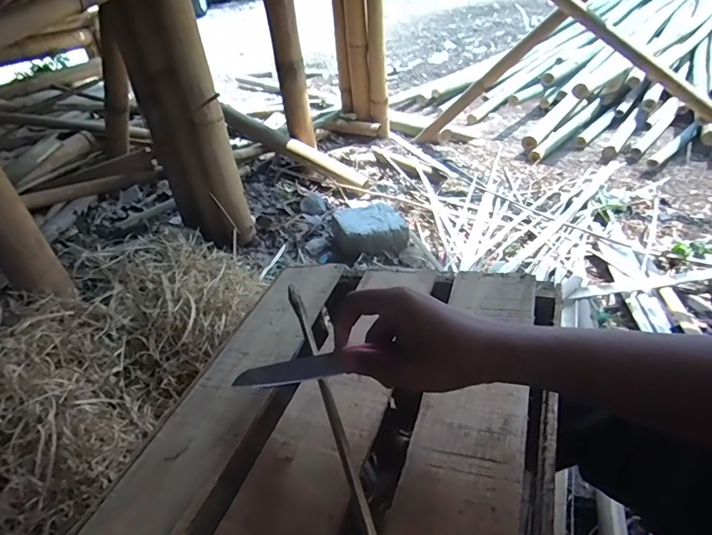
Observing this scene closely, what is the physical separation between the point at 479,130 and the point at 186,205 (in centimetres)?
143.7

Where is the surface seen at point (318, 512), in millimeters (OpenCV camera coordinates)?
(-29, 188, 347)

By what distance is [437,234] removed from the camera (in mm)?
1463

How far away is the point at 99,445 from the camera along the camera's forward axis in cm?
75.1

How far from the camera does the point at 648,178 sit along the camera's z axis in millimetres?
1677

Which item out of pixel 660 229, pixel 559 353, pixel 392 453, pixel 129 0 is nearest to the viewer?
pixel 559 353

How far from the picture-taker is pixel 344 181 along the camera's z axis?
168.2 centimetres

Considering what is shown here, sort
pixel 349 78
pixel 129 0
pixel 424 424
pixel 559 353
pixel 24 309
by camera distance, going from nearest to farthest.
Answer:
pixel 559 353 < pixel 424 424 < pixel 24 309 < pixel 129 0 < pixel 349 78

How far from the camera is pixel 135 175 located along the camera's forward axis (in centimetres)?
135.1

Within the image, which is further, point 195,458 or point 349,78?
point 349,78

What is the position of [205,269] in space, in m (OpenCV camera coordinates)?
(-0.377, 0.005, 1.129)

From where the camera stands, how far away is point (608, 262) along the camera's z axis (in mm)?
1214

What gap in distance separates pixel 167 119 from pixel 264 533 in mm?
1163

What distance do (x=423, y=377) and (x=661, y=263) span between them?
3.864 feet

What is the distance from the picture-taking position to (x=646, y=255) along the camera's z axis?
4.094 feet

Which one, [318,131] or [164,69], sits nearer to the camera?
[164,69]

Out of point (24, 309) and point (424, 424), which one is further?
point (24, 309)

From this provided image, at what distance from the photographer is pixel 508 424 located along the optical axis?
38.3cm

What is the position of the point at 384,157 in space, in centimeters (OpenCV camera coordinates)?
(11.8, -46.0, 189.1)

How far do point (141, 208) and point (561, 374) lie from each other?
169.1 centimetres

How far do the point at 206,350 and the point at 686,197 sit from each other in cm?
163.7

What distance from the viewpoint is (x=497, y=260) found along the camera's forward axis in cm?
128.3

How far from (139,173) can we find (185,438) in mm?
1137
